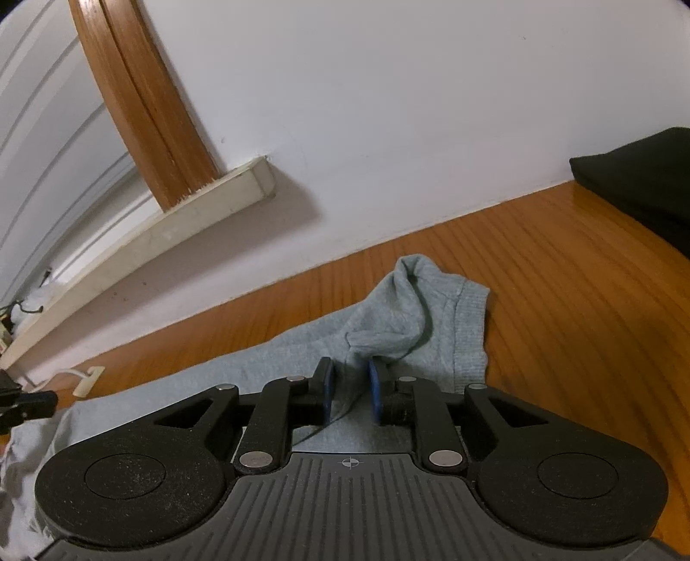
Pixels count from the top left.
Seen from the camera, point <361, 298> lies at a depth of 241 mm.
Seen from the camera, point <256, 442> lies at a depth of 63 mm.
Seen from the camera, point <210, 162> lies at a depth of 241 mm.
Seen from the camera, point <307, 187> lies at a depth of 270 mm.
